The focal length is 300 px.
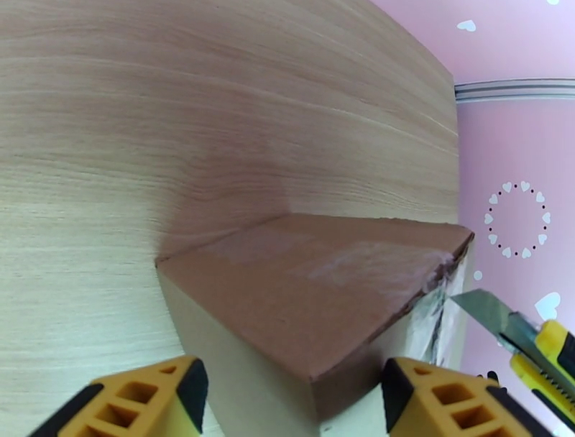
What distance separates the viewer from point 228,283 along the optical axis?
14.7 centimetres

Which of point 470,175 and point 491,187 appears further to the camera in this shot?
point 470,175

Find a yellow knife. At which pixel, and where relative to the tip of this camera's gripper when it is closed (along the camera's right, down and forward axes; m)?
(519, 336), offset (0.078, -0.009, -0.014)

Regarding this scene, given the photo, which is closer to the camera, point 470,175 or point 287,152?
point 287,152

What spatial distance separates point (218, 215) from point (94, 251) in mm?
99

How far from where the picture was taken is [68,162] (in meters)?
0.150

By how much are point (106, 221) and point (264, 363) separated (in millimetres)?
148

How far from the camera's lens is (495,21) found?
29.5 centimetres

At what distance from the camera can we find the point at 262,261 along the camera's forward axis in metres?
0.167

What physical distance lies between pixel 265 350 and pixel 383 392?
44 millimetres

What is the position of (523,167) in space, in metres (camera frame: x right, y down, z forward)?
(0.504, -0.124, 0.495)

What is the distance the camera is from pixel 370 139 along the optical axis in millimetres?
340

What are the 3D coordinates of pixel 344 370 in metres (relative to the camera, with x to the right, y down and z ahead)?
(0.015, 0.043, 0.080)

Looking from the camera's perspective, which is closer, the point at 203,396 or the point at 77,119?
the point at 203,396

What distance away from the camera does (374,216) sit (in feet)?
1.167

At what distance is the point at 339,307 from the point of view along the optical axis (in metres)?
0.107

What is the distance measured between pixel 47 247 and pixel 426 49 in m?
0.613

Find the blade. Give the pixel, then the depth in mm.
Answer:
[480,306], 94 mm

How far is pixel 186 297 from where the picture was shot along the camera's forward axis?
14.5 centimetres
